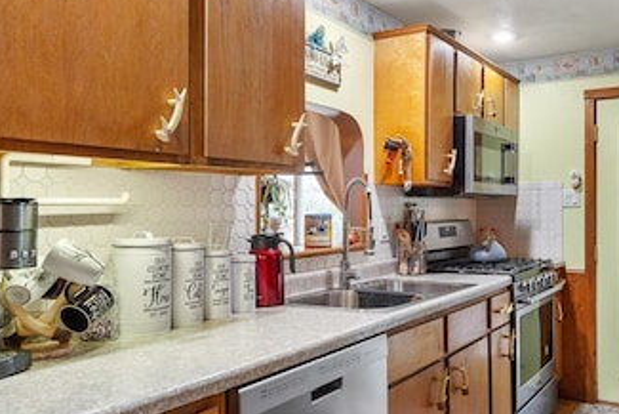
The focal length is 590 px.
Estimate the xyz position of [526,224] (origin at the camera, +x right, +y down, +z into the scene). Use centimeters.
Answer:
(146, 12, 379)

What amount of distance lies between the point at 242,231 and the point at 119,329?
0.64 metres

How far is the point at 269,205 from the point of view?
237 centimetres

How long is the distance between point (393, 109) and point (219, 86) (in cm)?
135

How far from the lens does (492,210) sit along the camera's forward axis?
396cm

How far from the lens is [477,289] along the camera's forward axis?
8.08ft

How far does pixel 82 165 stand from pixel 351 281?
4.38ft

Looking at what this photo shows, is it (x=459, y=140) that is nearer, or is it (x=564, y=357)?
(x=459, y=140)

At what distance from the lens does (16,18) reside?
4.13 feet

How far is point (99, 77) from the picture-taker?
4.60ft

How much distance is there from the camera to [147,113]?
1.50 meters

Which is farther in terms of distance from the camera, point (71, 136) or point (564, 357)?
point (564, 357)

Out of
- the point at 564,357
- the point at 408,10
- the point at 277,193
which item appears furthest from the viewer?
the point at 564,357

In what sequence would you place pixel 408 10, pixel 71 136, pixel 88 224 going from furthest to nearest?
pixel 408 10, pixel 88 224, pixel 71 136

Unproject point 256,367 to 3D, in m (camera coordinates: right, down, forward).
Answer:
(-0.11, 0.35, 1.34)

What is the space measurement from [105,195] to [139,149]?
1.08ft

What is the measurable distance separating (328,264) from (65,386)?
60.3 inches

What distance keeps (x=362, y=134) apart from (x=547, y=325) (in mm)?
1633

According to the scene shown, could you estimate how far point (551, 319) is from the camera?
3.40 m

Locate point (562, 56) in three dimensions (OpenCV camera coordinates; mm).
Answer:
(1658, -988, 3628)

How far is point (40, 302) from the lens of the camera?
1542 millimetres

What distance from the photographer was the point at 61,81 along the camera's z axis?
1.34 m

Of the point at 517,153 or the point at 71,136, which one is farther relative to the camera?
the point at 517,153
